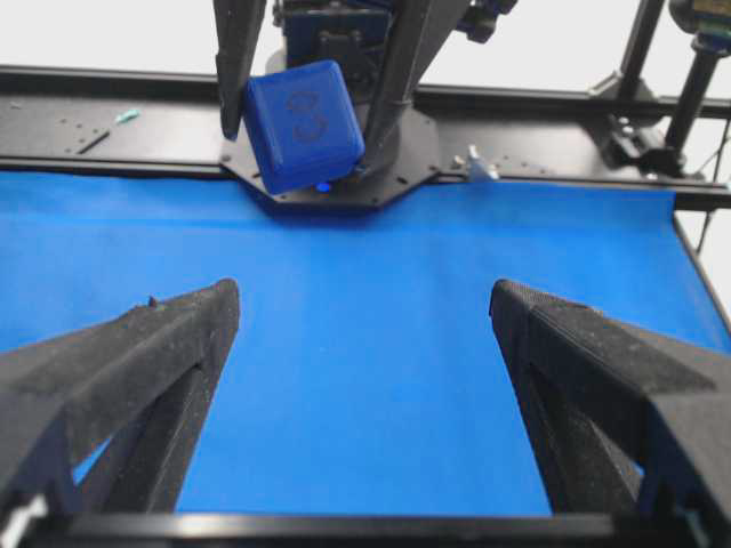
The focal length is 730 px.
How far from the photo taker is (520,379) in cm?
14.6

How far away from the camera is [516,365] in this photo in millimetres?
148

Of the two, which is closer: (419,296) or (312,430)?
(312,430)

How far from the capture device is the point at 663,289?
587mm

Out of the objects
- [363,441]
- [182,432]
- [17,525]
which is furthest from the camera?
[363,441]

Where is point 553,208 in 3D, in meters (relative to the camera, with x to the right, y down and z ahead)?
(0.178, -0.054, 0.643)

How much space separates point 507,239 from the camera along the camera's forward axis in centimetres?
62.3

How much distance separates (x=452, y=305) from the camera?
560 millimetres

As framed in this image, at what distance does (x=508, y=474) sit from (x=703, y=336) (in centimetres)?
21.0

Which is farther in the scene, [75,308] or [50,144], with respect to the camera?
[50,144]

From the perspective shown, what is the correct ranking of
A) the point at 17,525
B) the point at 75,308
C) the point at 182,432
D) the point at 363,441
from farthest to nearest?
the point at 75,308
the point at 363,441
the point at 182,432
the point at 17,525

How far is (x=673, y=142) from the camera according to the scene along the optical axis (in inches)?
28.88

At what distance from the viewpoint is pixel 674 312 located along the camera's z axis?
1.864 feet

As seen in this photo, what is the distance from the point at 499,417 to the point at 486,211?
217mm

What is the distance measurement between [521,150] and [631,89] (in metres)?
0.16

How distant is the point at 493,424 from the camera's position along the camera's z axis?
479 millimetres

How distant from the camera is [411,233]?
620 millimetres

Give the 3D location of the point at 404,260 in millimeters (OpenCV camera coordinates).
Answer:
(43, -7, 595)

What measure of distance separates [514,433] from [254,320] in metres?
0.20

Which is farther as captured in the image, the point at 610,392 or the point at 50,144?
the point at 50,144

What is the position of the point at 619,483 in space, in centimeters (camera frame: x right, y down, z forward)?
(4.6, 3.7, 12.4)

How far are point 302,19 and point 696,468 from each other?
544 mm

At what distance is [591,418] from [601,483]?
0.02 meters
